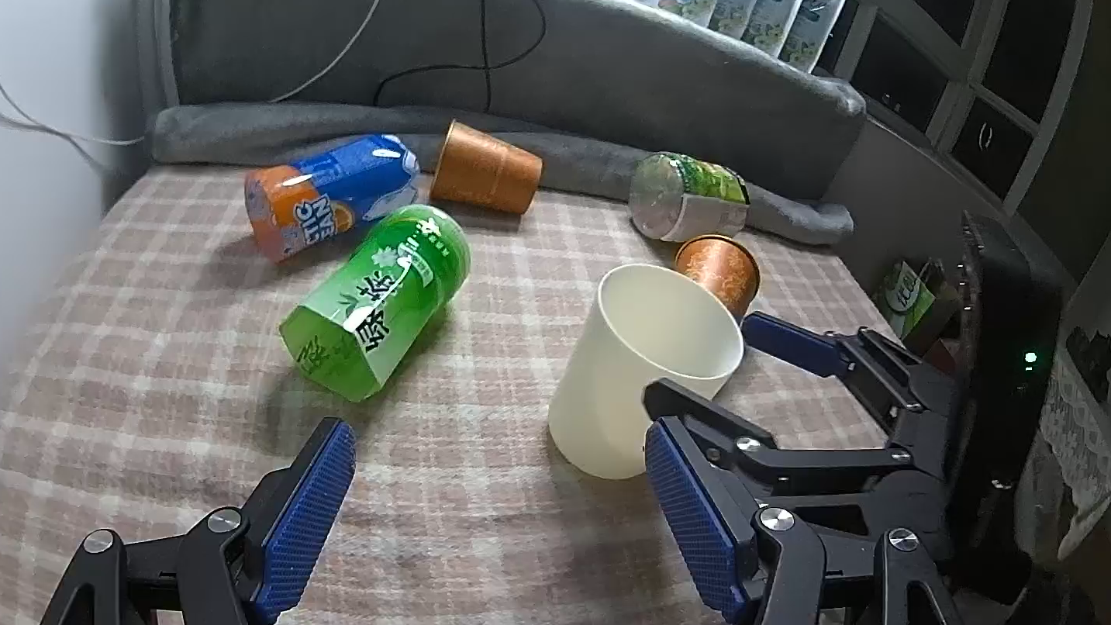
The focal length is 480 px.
[request] Please estimate the real-world length of the green can @ (353, 329), taking its longest visible dimension. Use mm. Digits only.
[reply] 122
[request] Please estimate the real-world length of the orange paper cup @ (481, 168), taking its longest visible dimension. Use mm. Digits only.
[reply] 83
[request] For my lab report, what is the width of the orange paper cup @ (481, 168), in mm? Digits only.
[reply] 57
[request] Looking at the green can @ (353, 329), how wide is it, in mm? Digits only.
[reply] 52
[request] Which is further into the scene, the orange paper cup @ (481, 168) or the green can @ (353, 329)?
[reply] orange paper cup
